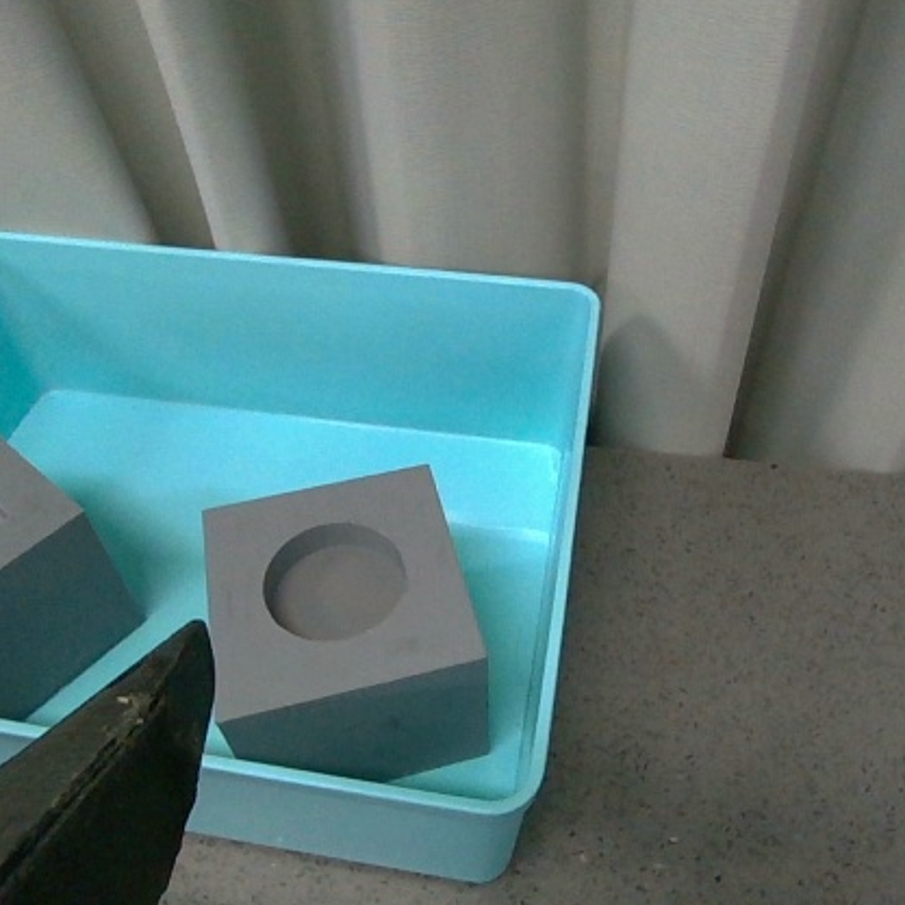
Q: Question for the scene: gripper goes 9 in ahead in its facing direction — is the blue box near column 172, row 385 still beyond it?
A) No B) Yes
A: B) Yes
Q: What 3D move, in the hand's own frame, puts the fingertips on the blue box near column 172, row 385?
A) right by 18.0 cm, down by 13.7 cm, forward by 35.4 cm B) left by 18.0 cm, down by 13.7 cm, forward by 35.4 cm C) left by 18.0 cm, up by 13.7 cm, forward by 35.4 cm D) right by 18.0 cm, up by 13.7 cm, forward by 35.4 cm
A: B) left by 18.0 cm, down by 13.7 cm, forward by 35.4 cm
